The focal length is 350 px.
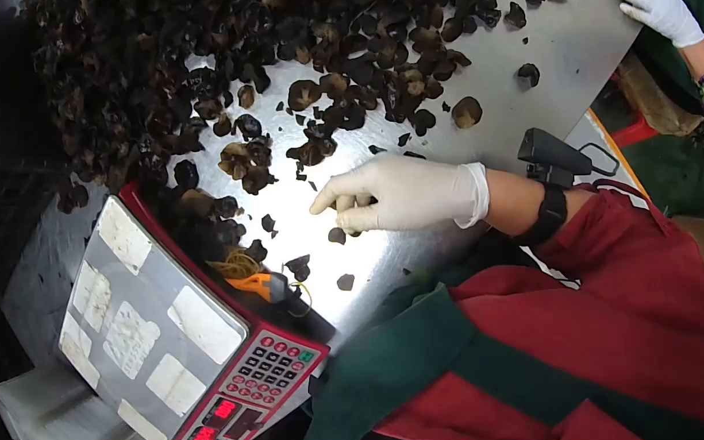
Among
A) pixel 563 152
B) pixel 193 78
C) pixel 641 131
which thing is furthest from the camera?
pixel 641 131

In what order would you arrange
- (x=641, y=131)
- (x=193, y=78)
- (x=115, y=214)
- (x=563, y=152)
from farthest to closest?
1. (x=641, y=131)
2. (x=193, y=78)
3. (x=115, y=214)
4. (x=563, y=152)

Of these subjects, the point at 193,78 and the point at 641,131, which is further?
the point at 641,131

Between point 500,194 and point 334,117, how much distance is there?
0.208 metres

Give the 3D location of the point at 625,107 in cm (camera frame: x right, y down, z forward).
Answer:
(117.6, -44.7, 113.0)

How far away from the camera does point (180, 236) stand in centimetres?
40.2

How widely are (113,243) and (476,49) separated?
49.2cm

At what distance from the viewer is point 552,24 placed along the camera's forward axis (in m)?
0.365

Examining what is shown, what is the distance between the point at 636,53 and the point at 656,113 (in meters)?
0.165

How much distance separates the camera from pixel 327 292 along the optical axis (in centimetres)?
43.1

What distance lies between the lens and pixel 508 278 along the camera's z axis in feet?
1.000

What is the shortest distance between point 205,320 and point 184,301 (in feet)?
0.097

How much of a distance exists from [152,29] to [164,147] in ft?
0.520

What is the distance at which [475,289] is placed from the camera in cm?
29.5

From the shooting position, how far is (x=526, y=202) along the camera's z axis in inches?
10.79

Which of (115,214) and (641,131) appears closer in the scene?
(115,214)

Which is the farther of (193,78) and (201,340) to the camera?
(193,78)

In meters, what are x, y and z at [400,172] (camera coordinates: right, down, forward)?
(0.039, -0.038, 0.284)

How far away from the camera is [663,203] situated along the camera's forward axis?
61.75 inches

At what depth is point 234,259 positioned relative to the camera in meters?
0.422

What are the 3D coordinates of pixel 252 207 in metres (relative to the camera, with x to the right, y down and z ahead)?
(-0.123, -0.014, 0.425)

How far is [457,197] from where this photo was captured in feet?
0.902

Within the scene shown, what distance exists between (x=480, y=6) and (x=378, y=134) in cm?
20.9
